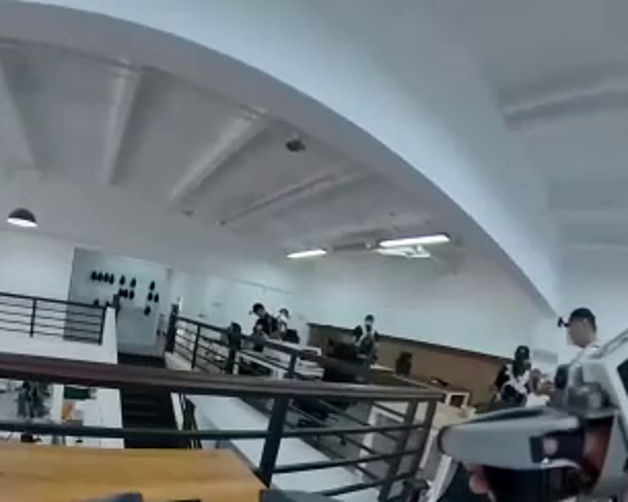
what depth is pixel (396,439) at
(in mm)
2103 millimeters
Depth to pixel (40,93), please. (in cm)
288.1 centimeters
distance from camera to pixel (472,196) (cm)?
229.5 centimeters
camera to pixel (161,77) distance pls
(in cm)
317.4 centimeters
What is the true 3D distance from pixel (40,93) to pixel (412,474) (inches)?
213.5 inches
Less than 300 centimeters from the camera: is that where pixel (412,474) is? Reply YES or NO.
YES
